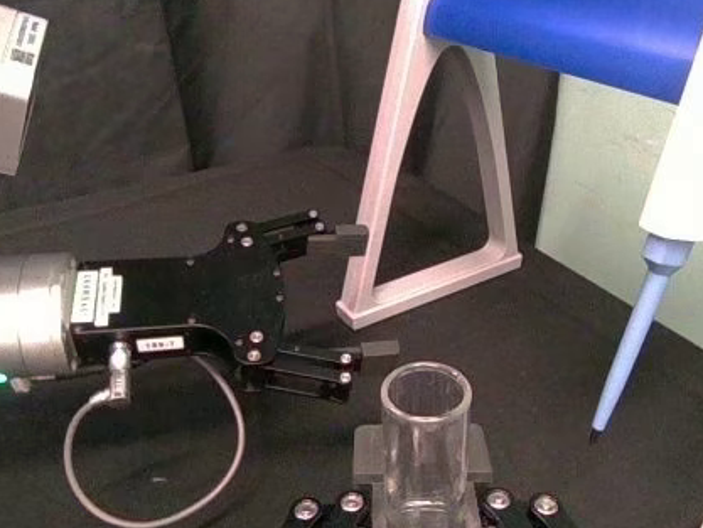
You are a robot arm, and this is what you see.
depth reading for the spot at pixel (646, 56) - 289 mm
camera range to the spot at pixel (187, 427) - 415 mm
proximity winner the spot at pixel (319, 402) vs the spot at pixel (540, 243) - the spot at pixel (319, 402)
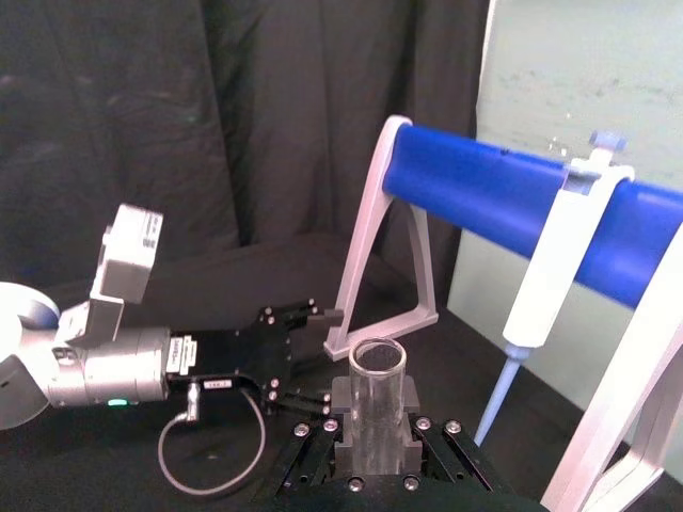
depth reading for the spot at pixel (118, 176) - 644 mm
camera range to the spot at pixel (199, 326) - 581 mm
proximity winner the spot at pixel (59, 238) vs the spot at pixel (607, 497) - the spot at pixel (607, 497)
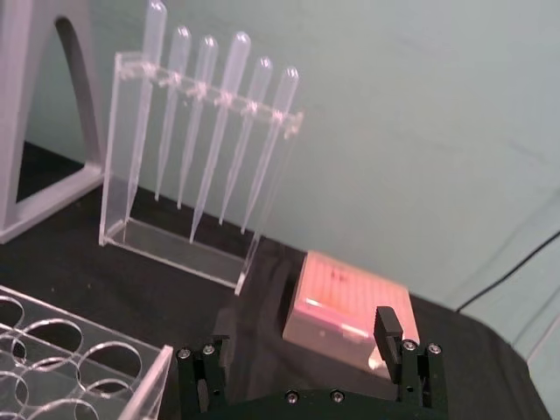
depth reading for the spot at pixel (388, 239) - 752 mm
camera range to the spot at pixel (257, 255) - 414 mm
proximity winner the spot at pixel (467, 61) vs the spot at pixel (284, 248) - the spot at pixel (284, 248)
